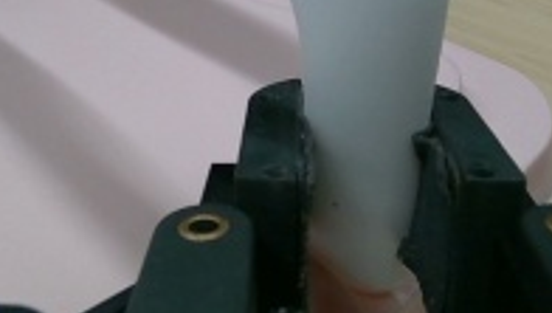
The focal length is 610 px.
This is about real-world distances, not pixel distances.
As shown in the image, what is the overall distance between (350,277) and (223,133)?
49 millimetres

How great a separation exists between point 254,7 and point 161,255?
0.427ft

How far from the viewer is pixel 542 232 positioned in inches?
2.67

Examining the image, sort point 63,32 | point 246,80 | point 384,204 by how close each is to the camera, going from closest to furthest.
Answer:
point 384,204
point 246,80
point 63,32

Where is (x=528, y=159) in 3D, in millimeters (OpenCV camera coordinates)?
(54, 1, 130)

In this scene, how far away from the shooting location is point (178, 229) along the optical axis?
0.069 metres

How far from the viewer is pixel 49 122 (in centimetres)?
14.4

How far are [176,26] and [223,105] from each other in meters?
0.044

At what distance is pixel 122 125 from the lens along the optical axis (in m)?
0.142

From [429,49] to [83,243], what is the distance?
0.065m

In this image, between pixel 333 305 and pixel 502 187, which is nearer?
pixel 502 187

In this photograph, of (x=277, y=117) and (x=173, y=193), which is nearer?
(x=277, y=117)

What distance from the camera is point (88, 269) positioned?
10.1 centimetres

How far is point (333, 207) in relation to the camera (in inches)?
3.76

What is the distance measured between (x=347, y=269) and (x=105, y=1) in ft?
0.425

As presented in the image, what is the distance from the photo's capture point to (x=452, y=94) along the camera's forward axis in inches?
3.80

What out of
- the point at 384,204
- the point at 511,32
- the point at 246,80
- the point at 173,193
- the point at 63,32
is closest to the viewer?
the point at 384,204

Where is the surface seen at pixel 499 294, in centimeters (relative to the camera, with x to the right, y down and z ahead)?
(2.8, 1.7, 7.7)

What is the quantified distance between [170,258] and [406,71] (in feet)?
0.133

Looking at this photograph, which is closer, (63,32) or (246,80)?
(246,80)

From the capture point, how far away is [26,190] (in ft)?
0.399

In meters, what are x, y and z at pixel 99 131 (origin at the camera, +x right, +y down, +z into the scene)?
(-0.040, -0.006, 0.140)

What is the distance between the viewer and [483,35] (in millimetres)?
416
